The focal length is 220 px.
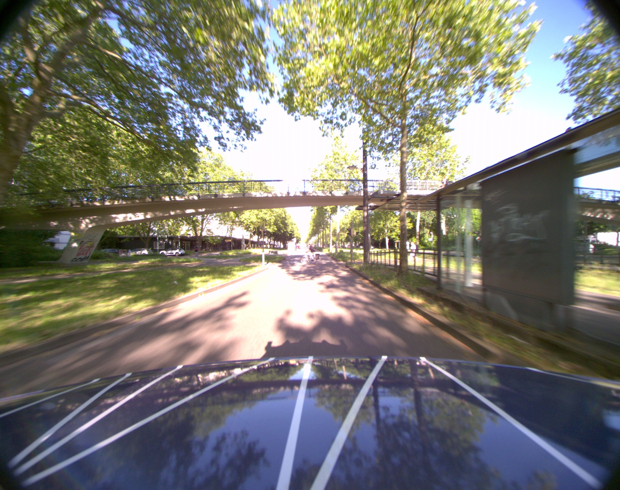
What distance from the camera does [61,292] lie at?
7.64 meters

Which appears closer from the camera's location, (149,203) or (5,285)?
(5,285)

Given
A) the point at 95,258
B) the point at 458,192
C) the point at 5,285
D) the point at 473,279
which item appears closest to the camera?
the point at 458,192

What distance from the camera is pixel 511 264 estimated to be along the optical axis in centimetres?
321

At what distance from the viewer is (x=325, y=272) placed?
540 inches

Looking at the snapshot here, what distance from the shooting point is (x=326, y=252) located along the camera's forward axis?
41.0 m

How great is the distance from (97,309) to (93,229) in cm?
1693

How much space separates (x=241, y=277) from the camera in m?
11.0

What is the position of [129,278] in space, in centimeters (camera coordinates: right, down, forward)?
(-863, 145, 1034)

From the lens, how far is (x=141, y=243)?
50.9 m

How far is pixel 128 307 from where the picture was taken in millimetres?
5649

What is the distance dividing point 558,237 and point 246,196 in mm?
16452

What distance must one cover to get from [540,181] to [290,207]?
17.1 metres

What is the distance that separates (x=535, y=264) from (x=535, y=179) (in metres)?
1.10

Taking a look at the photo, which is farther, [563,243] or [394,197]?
[394,197]

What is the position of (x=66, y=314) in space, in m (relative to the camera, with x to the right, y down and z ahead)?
(-5.88, 1.61, 5.24)

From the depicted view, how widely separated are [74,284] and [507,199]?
1391 cm

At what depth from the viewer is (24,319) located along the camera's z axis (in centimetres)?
482

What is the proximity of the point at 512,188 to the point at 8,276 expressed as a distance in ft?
61.9

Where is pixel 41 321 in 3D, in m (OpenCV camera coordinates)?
(-5.79, 1.60, 4.67)

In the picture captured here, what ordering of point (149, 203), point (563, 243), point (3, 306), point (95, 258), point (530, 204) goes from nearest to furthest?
point (563, 243), point (530, 204), point (3, 306), point (149, 203), point (95, 258)

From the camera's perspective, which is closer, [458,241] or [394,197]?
[458,241]

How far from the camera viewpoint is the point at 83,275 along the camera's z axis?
39.1 feet
